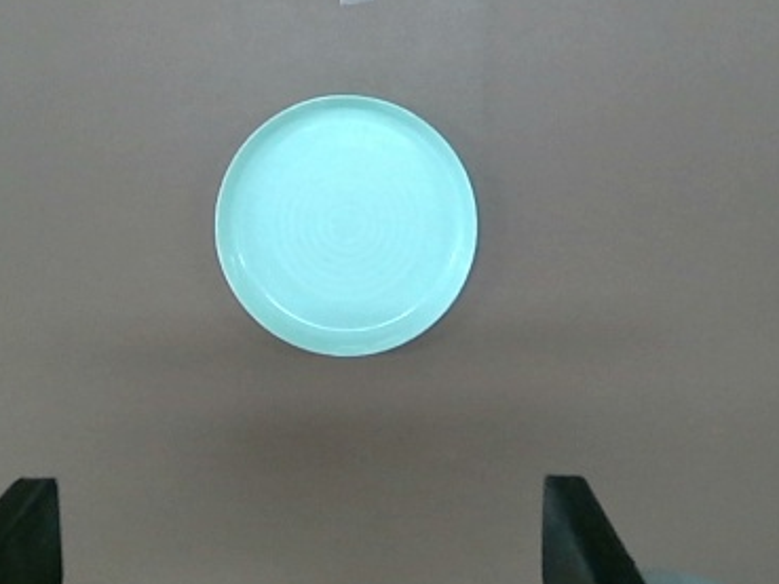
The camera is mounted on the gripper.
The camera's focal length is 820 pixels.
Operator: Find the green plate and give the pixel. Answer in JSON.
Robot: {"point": [349, 224]}
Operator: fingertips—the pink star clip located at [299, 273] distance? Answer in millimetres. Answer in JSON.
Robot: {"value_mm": null}
